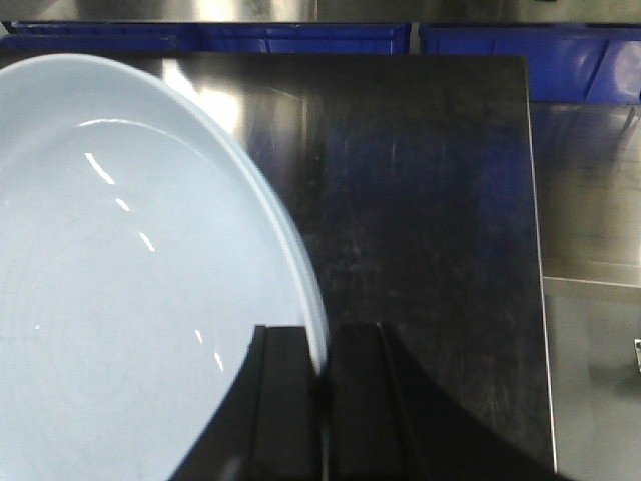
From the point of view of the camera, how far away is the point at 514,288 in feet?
1.106

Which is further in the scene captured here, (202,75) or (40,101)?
(202,75)

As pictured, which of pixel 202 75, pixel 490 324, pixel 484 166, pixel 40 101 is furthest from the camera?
pixel 202 75

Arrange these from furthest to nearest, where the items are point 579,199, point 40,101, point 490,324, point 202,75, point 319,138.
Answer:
point 579,199, point 202,75, point 319,138, point 490,324, point 40,101

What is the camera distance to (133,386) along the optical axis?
0.159 m

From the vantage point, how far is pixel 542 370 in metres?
0.308

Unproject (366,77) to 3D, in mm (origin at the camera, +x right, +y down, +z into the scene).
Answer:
(45, -145, 501)

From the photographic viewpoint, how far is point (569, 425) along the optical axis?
1.015 meters

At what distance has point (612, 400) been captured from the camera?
3.382 feet

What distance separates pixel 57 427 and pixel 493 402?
0.775ft

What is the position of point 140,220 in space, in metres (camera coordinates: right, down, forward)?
(-0.057, -0.001, 0.158)

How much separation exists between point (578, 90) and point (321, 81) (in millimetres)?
721

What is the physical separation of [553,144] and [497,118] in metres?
0.617

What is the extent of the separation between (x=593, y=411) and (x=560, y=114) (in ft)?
1.988

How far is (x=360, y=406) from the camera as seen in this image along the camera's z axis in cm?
8.5

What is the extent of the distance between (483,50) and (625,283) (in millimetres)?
459

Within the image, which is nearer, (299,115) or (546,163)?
(299,115)

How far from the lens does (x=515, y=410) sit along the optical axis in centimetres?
29.7

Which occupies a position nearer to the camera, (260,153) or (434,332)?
(434,332)

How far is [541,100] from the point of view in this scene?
1046mm

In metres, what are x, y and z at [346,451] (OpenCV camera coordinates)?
(0.004, 0.034, 0.075)

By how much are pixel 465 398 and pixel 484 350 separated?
1.32 inches

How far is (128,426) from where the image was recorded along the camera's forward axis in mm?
156
